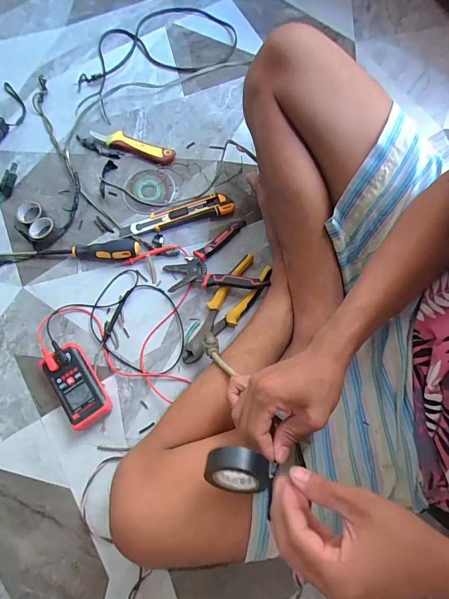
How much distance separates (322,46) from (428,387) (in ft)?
1.388

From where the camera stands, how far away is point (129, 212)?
0.621 metres

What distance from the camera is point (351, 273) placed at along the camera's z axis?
1.609ft

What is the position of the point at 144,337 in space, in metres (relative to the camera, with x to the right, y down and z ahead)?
(-0.128, 0.060, 0.560)

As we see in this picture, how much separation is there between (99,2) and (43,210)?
0.479 metres

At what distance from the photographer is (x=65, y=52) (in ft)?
2.346

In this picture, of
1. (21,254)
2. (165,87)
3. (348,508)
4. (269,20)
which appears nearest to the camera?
(348,508)

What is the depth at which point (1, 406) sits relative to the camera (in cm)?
53.2

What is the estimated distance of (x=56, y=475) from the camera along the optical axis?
0.504 meters

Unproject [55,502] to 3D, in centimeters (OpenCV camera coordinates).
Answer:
(-23.9, 28.7, 49.6)

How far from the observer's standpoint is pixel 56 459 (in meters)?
0.510

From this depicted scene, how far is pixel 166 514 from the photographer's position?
1.140 feet

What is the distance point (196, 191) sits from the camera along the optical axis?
632 millimetres

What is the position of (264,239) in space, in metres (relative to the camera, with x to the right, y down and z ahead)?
(0.068, -0.104, 0.603)

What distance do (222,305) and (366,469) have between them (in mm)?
300

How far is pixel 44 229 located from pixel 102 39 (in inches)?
16.92

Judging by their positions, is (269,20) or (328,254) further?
(269,20)

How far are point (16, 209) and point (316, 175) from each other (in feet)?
1.695

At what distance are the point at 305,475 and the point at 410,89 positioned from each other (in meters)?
0.754

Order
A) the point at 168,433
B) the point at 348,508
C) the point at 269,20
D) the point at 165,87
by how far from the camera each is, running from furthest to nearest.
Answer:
the point at 269,20 > the point at 165,87 > the point at 168,433 > the point at 348,508

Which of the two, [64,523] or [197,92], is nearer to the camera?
[64,523]

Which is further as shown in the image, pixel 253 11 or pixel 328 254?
pixel 253 11

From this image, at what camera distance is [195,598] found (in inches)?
17.68
